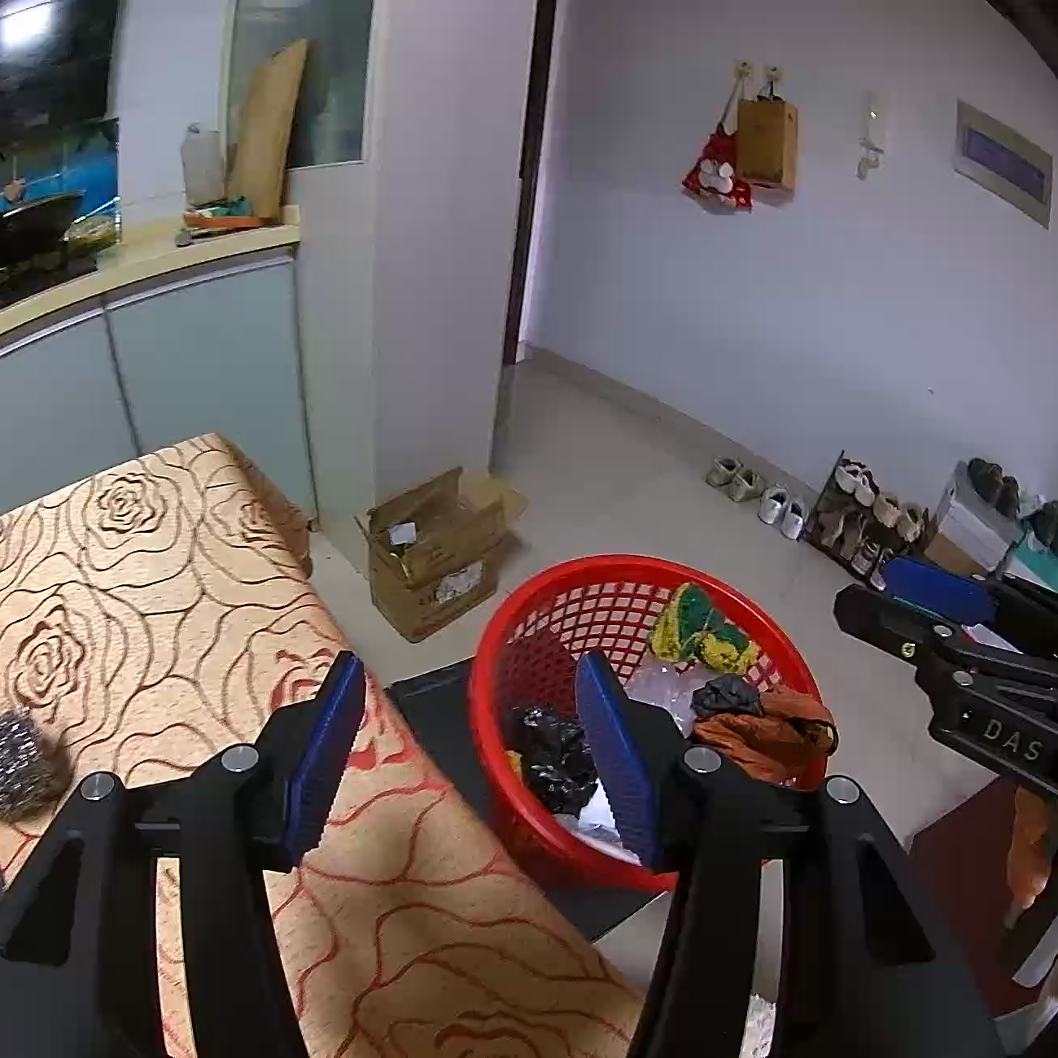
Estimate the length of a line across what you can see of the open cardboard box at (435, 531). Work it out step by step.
Actual size ~ 30.0 cm
Edge pixels: (410, 489), (479, 603)
Size in the image = sqrt((479 - 410)**2 + (603 - 489)**2) = 133 px
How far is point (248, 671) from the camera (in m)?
0.219
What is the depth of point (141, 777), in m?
0.169
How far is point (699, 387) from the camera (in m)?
1.741
